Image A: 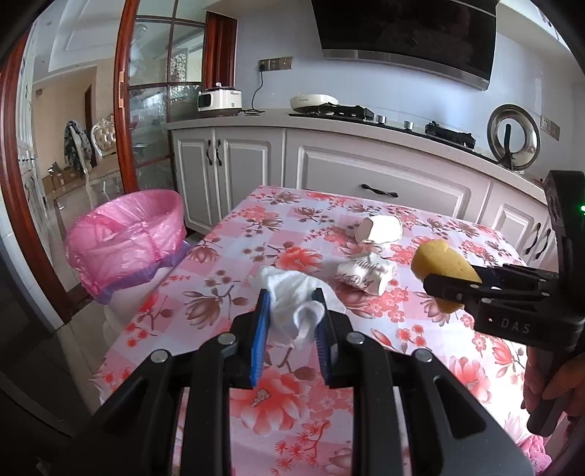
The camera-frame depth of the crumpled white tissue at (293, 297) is 119 mm.
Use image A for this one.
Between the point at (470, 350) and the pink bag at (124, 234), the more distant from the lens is the pink bag at (124, 234).
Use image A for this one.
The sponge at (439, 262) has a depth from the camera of 157 mm.
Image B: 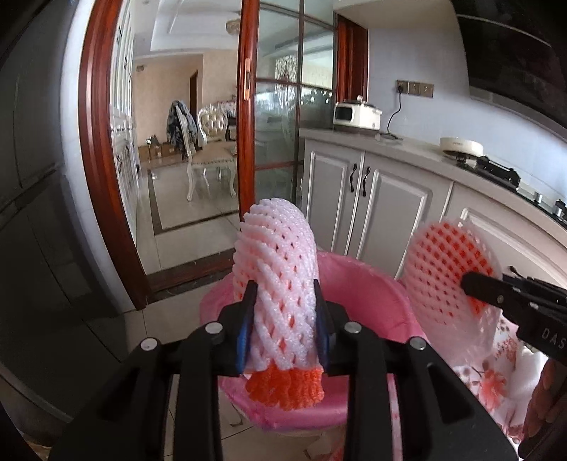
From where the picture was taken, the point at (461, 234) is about 128 mm away.
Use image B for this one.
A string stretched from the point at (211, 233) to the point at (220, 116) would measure 2253 mm.
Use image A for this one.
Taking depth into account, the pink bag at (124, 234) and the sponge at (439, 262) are 367 mm apart.
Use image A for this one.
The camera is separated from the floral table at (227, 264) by 342 mm.
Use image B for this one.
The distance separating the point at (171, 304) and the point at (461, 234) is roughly 1215 mm.
